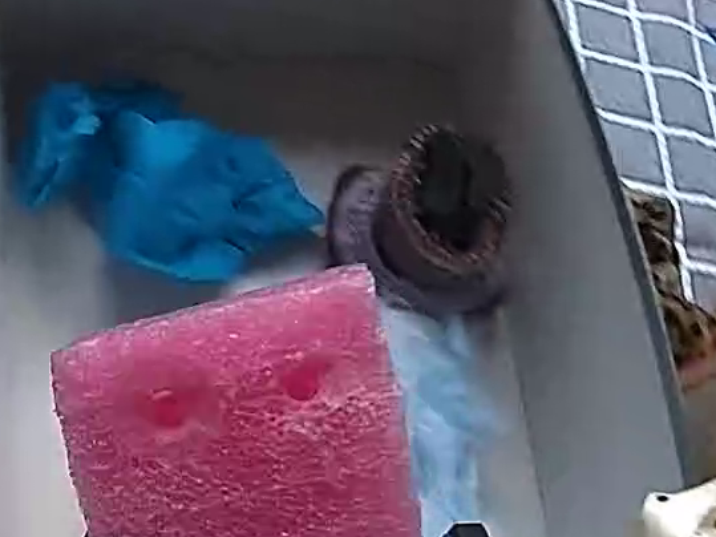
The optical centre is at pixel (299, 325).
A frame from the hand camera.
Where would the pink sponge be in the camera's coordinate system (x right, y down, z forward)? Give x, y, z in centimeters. (-0.6, 1.1, 10.0)
